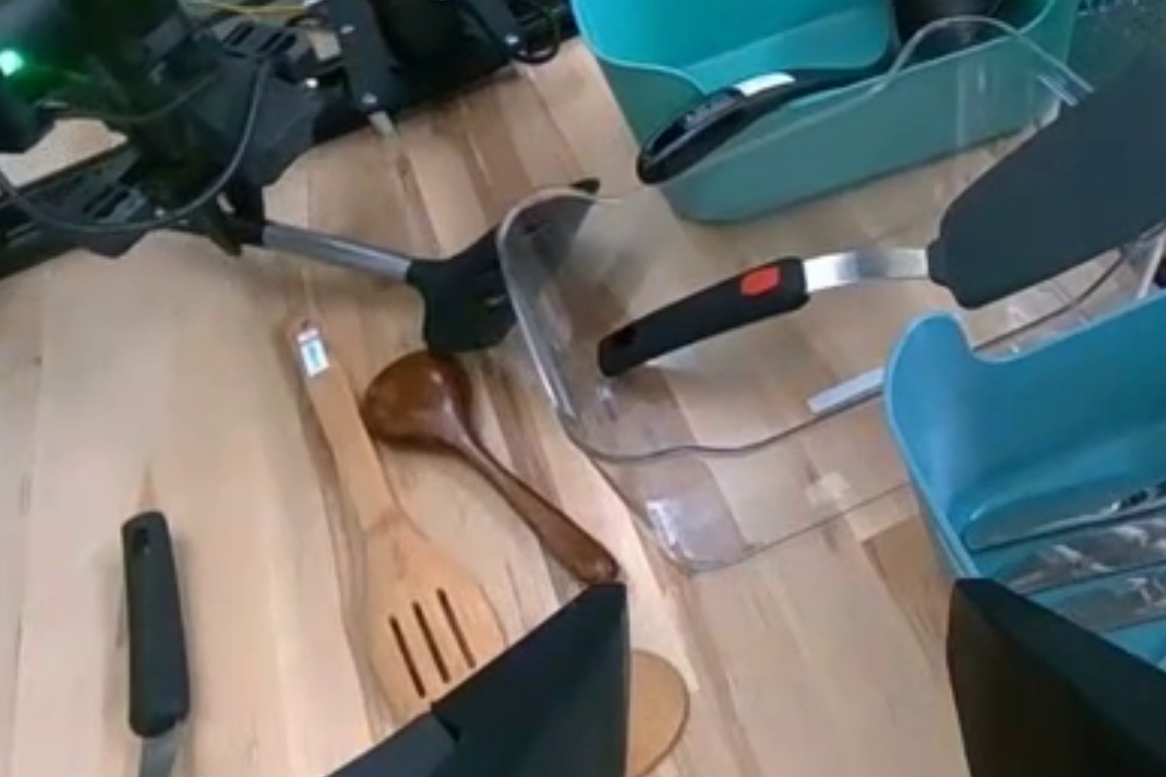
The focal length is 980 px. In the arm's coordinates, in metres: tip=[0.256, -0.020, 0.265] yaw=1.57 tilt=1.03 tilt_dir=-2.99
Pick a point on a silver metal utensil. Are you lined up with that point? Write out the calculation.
Silver metal utensil: at (1152, 540)
Going straight down, the gripper lands: below the picture
Error right in the picture ≈ 0.103 m
Error up in the picture ≈ 0.158 m
Picture right, in the arm's axes = (cos(yaw), sin(yaw)) = (cos(1.57), sin(1.57)) = (0.001, 1.000)
Picture up, in the arm's axes = (-sin(yaw), cos(yaw)) = (-1.000, 0.001)
Move = error right × picture right + error up × picture up = 0.103 × (0.001, 1.000) + 0.158 × (-1.000, 0.001) = (-0.158, 0.103) m
Target = tip + move = (0.256, -0.020) + (-0.158, 0.103) = (0.098, 0.083) m
Distance to move = √((-0.158)² + 0.103²) = 0.189 m
Lined up (within 0.02 m)? 0.189 ≥ 0.02, so no
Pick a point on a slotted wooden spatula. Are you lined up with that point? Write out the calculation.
Slotted wooden spatula: at (435, 639)
Going straight down, the gripper lands: below the picture
Error right in the picture ≈ -0.204 m
Error up in the picture ≈ 0.144 m
Picture right, in the arm's axes = (cos(yaw), sin(yaw)) = (cos(1.57), sin(1.57)) = (0.001, 1.000)
Picture up, in the arm's axes = (-sin(yaw), cos(yaw)) = (-1.000, 0.001)
Move = error right × picture right + error up × picture up = -0.204 × (0.001, 1.000) + 0.144 × (-1.000, 0.001) = (-0.144, -0.204) m
Target = tip + move = (0.256, -0.020) + (-0.144, -0.204) = (0.112, -0.224) m
Distance to move = √((-0.144)² + (-0.204)²) = 0.250 m
Lined up (within 0.02 m)? 0.250 ≥ 0.02, so no
